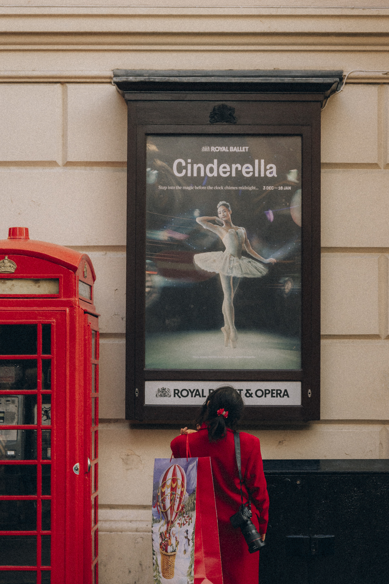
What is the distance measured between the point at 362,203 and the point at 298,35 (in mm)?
1351

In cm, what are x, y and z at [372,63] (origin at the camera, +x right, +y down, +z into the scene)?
(133, -171, 596)

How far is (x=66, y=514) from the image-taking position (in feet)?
15.6

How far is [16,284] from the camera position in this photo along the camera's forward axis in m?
4.81

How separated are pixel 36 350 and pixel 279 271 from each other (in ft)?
6.29

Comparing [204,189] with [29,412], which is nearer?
[29,412]

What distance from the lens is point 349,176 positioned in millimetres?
5893

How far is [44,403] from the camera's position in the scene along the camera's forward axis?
4829 millimetres

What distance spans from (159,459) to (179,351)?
130cm

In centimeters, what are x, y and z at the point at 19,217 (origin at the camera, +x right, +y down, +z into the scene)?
(-131, -56, 581)

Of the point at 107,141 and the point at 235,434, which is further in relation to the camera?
the point at 107,141

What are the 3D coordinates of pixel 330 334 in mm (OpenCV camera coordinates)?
(1007, 316, 5799)

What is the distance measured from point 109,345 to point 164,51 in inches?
88.3

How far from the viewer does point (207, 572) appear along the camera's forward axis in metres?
4.24

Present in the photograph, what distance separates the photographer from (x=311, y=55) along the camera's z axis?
596 cm

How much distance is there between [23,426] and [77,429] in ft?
1.14

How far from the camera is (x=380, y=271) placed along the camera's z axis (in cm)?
583

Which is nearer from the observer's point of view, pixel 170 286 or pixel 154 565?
pixel 154 565

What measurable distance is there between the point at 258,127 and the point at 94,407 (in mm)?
2350

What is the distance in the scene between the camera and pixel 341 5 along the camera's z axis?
19.7 ft

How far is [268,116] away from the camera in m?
5.76
